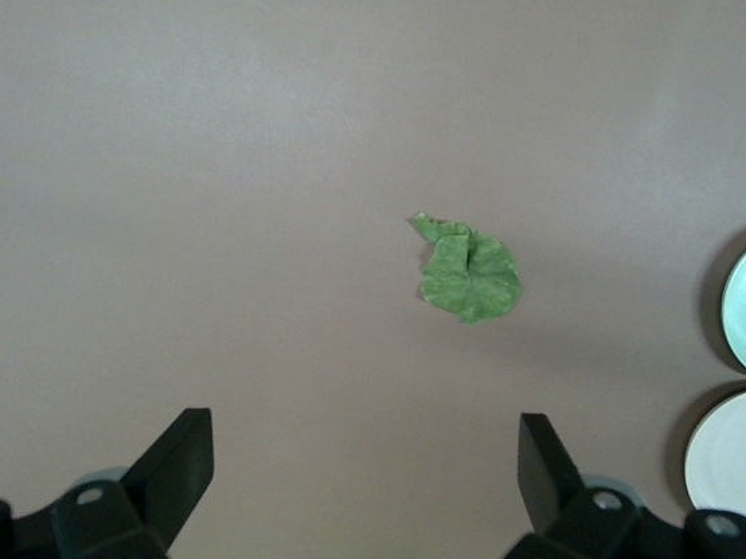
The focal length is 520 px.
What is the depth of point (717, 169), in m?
0.592
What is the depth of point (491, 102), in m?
0.582
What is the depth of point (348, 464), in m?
0.640
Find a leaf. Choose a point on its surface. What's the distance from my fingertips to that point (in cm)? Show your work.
Where the fingertips would meet: pixel (366, 439), depth: about 16.4 cm
Leaf: pixel (471, 280), depth: about 59.9 cm
Forward = object depth - fingertip depth = 59.9 - 16.4 = 43.5 cm
Right of the fingertips: about 9.3 cm
Down from the fingertips: about -1.9 cm
Total distance = sqrt(forward^2 + right^2 + down^2) = sqrt(43.5^2 + 9.3^2 + (-1.9)^2) = 44.5 cm
